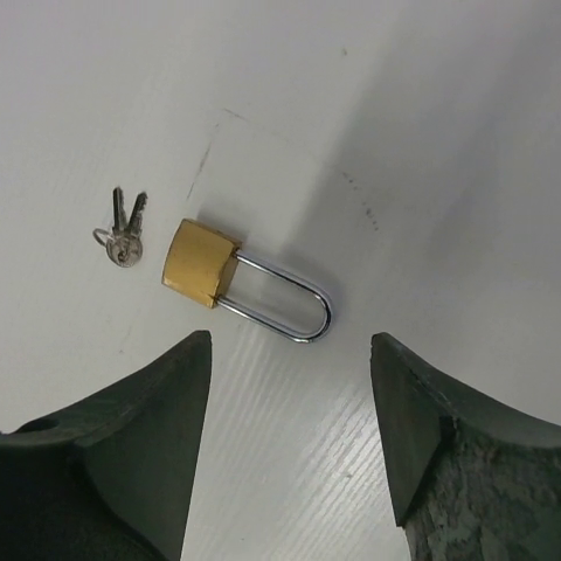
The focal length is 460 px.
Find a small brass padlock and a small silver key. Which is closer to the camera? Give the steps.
Small brass padlock: at (203, 257), depth ~ 18.4 cm
Small silver key: at (123, 246), depth ~ 20.9 cm
Depths: 18.4 < 20.9
Closer: small brass padlock
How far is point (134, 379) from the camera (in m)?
0.101
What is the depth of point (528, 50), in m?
0.147
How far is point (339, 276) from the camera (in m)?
0.176
